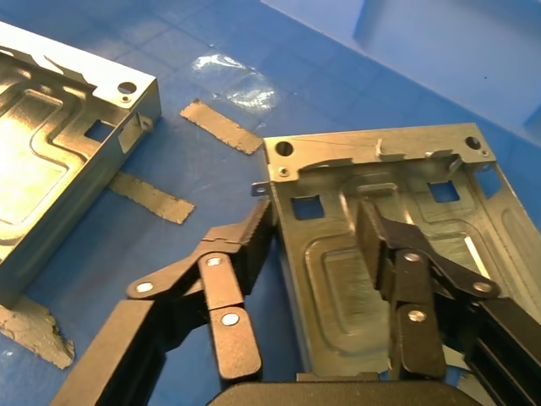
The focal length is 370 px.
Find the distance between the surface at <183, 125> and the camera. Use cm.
approximately 24.7 cm
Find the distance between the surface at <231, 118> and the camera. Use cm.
approximately 25.4 cm
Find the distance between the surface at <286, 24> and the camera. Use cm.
approximately 31.7 cm
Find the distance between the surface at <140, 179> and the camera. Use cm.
approximately 22.3 cm
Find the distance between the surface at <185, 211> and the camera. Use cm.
approximately 21.5 cm
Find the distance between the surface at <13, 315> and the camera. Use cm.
approximately 18.0 cm
